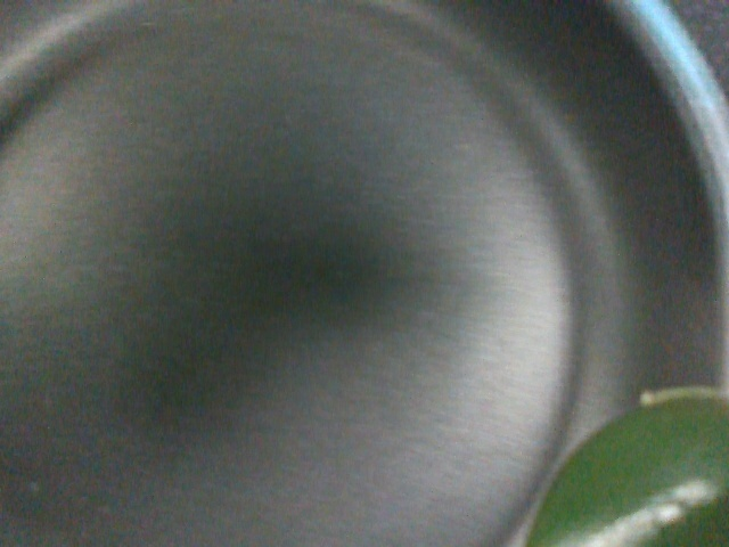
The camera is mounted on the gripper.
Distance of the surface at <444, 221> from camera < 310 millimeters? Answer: yep
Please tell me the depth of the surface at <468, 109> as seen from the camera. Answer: about 184 millimeters
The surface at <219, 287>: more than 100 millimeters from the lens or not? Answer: yep
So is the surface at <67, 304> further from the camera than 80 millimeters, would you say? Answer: yep
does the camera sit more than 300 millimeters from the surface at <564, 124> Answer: nope
